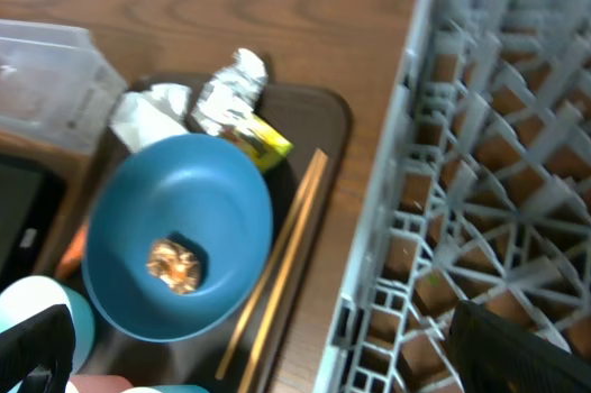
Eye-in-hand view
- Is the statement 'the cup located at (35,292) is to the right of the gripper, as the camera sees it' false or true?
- false
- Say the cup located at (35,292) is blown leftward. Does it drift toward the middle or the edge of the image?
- the edge
